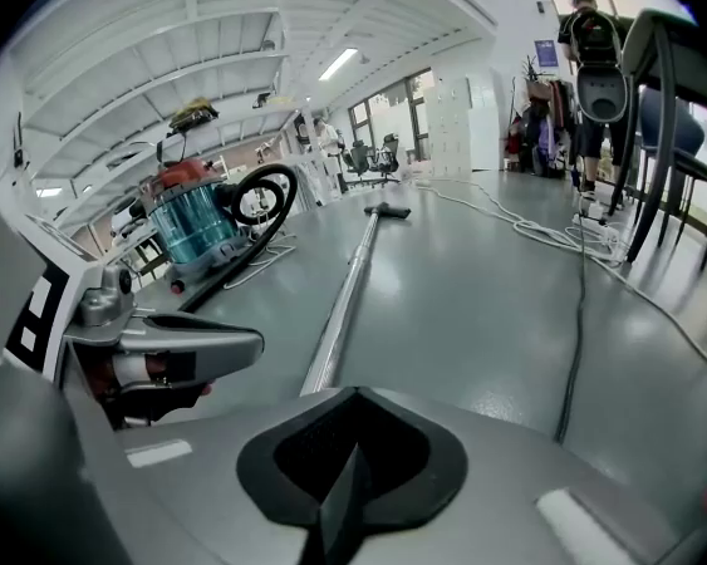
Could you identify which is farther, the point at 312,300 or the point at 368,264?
the point at 368,264

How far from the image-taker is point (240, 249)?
2.172 feet

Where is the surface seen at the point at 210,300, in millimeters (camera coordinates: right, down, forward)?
(-414, 48, 476)

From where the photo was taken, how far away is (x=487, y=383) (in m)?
0.17

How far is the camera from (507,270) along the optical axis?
31.6 centimetres

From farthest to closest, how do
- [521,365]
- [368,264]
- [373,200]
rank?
[373,200]
[368,264]
[521,365]

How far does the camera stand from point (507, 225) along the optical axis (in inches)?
19.26

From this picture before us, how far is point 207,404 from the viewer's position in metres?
0.21

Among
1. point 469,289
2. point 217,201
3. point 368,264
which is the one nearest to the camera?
point 469,289

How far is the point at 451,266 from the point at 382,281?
0.493 feet

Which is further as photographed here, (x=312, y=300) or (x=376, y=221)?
(x=376, y=221)

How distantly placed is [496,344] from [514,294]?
121mm

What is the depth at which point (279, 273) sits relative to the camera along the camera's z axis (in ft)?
1.72

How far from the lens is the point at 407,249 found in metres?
0.48

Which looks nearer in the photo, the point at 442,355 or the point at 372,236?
the point at 442,355

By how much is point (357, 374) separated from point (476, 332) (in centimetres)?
17.1

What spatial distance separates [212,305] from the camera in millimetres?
450

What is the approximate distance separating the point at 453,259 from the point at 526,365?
272mm

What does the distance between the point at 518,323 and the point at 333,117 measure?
7.85 meters

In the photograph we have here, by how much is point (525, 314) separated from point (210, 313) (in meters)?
0.66

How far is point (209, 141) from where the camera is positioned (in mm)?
1091

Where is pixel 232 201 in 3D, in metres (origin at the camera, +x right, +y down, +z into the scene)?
(-0.435, -0.296, 0.600)

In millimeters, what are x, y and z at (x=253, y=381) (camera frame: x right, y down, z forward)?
(-148, 143, 241)
